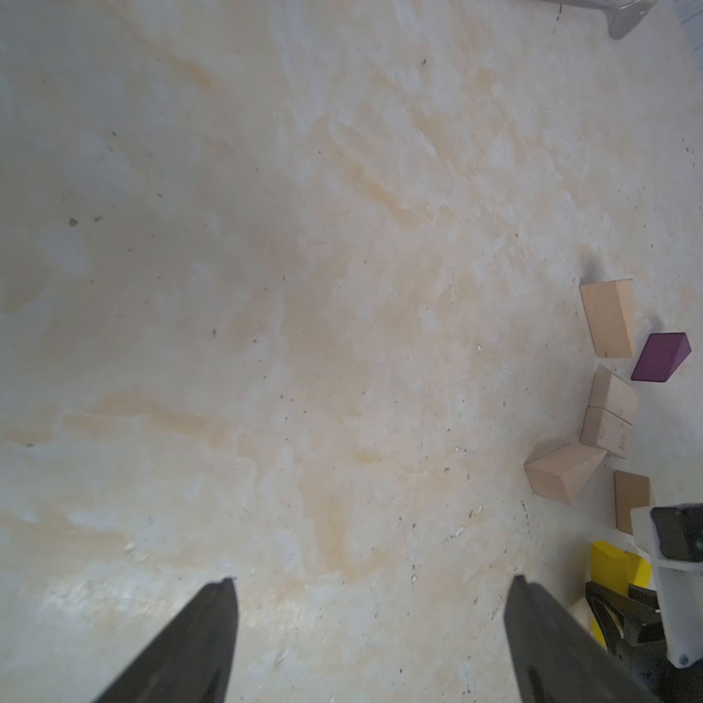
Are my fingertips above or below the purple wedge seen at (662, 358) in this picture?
below
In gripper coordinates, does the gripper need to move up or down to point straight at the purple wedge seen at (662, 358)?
down
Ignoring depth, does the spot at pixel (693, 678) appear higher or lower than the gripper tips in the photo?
lower
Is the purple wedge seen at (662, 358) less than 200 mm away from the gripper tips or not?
no
